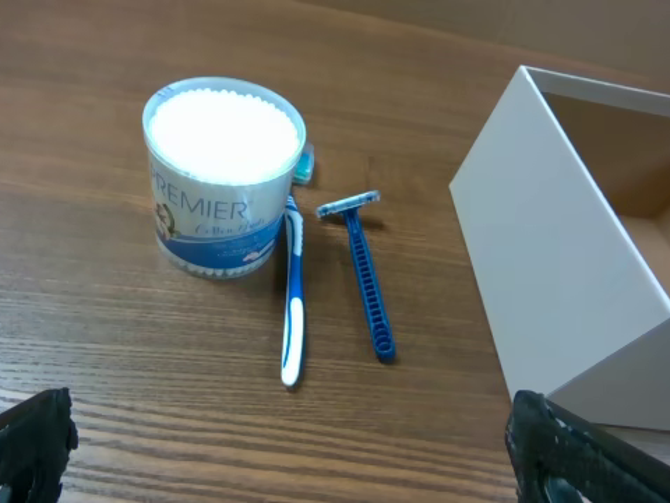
If the gripper were lined up over the blue razor @ (365, 280) but meant to reach the round cotton-swab jar @ (222, 176), which way should it shift in the image, left or right?
left
In a horizontally flipped copy of this photo, is the round cotton-swab jar @ (222, 176) to the right or left of the blue razor @ (365, 280)?
right
If someone viewed this photo upside down, would the round cotton-swab jar @ (222, 176) look lower than the blue razor @ (365, 280) to them?
yes
